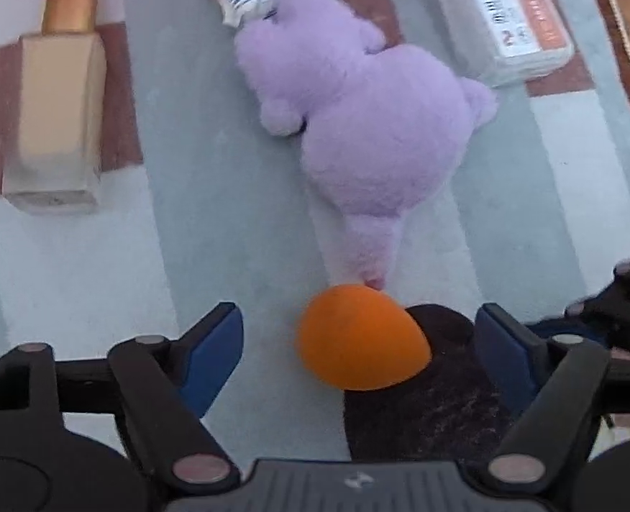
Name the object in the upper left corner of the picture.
A bottle of beige liquid, likely foundation.

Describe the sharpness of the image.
Slightly soft and grainy.

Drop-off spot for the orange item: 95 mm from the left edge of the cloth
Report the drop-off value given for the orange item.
The drop-off spot is given as 95 mm from the left edge of the cloth.

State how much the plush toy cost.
Can't tell from the photo.

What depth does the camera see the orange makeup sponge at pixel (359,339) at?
The camera is 191 mm from the orange makeup sponge at pixel (359,339).

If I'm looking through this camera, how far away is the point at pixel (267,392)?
That's 212 mm.

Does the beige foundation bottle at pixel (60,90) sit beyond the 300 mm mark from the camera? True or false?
False

